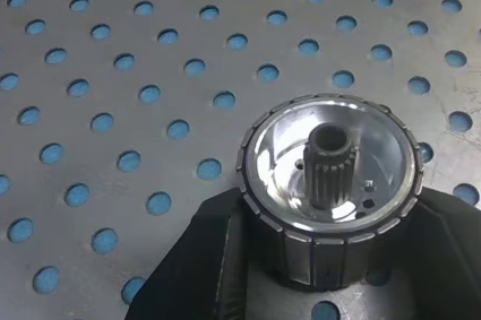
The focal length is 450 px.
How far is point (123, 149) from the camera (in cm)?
11.6
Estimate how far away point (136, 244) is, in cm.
10.4
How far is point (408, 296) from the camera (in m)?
0.10
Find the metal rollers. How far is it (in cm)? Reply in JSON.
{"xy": [327, 187], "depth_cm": 9.1}
